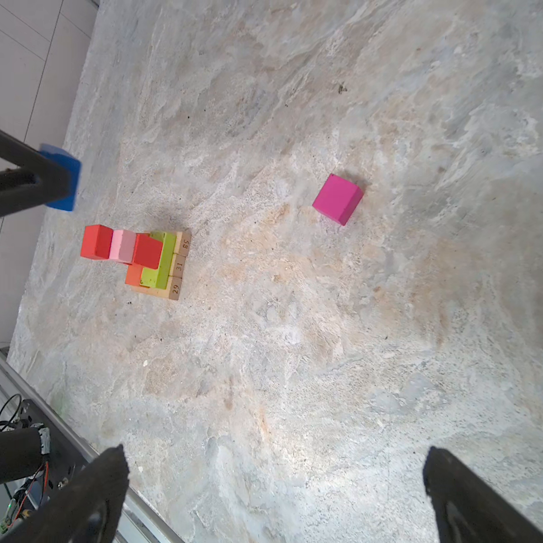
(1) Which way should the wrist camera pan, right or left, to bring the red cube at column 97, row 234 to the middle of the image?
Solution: left
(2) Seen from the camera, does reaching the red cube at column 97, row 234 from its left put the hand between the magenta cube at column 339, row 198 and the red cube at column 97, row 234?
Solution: no
